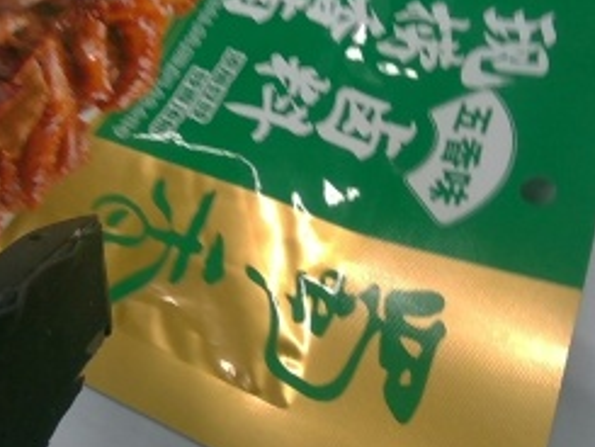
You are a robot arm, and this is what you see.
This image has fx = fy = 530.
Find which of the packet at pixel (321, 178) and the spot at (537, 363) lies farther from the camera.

The packet at pixel (321, 178)

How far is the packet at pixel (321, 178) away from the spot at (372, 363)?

4.8 centimeters

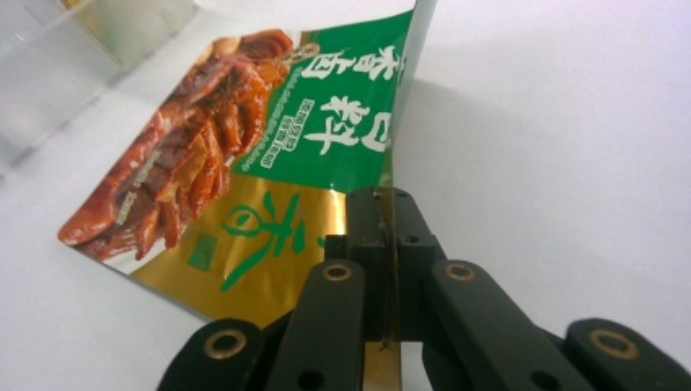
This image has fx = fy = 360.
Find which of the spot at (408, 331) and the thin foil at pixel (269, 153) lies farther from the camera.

The thin foil at pixel (269, 153)

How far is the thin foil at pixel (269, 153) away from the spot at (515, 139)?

11.7 centimeters

